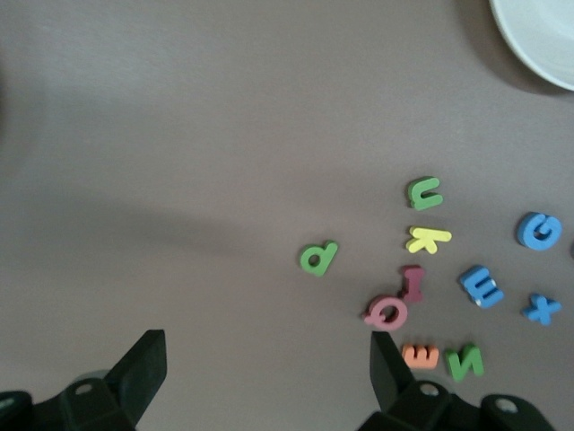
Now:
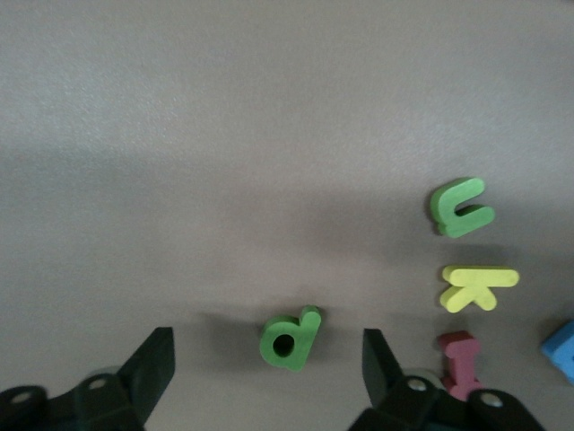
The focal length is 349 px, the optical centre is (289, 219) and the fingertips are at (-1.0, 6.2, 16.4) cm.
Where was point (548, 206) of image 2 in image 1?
[475, 198]
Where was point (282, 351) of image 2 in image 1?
[313, 264]
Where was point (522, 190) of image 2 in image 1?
[462, 187]
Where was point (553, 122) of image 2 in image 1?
[485, 150]
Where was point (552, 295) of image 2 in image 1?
[469, 249]
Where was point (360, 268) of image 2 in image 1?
[362, 222]
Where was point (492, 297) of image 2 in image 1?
[435, 246]
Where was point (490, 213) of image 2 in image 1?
[440, 198]
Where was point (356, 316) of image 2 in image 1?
[357, 249]
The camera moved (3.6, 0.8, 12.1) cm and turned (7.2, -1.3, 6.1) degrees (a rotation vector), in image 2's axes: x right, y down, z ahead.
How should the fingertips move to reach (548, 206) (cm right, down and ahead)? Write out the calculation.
Same point in image 1: (475, 198)
Lens distortion: small
Without the rotation = (475, 198) rotated by (-7.2, 1.3, -6.1) degrees = (484, 222)
Shift in x = 484 - 548 = -64 px
Pixels from centre = 484 - 289 = 195 px
Depth = (focal length · move right - pixels from centre · move ahead) / shift = (349 · 3.6 - 195 · 12.1) / (-64) = (1256.4 - 2359.5) / (-64) = -1103.1 / (-64) = 17.2 cm
Right of the camera = (x - centre x) · depth / focal length = (548 - 289) · 17.2 / 349 = 12.8 cm
Down from the camera = (y - centre y) · depth / focal length = (206 - 219) · 17.2 / 349 = -0.6 cm
From the fingertips = (right, down, depth) - fingertips = (12.8, -0.6, 17.2) - (-1.0, 6.2, 16.4) = (13.8, -6.8, 0.8) cm
Between the fingers? no
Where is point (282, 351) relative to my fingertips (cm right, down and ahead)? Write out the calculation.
Same point in image 1: (313, 264)
Lens distortion: small
Without the rotation = (313, 264) rotated by (-7.2, 1.3, -6.1) degrees = (329, 306)
Shift in x = 329 - 282 = 47 px
Pixels from centre = 329 - 289 = 40 px
Depth = (focal length · move right - pixels from centre · move ahead) / shift = (349 · 3.6 - 40 · 12.1) / 47 = (1256.4 - 484) / 47 = 772.4 / 47 = 16.4 cm
Right of the camera = (x - centre x) · depth / focal length = (282 - 289) · 16.4 / 349 = -0.3 cm
Down from the camera = (y - centre y) · depth / focal length = (351 - 219) · 16.4 / 349 = 6.2 cm
From the fingertips = (right, down, depth) - fingertips = (-0.3, 6.2, 16.4) - (-1.0, 6.2, 16.4) = (0.7, 0.0, 0.0) cm
Between the fingers? yes
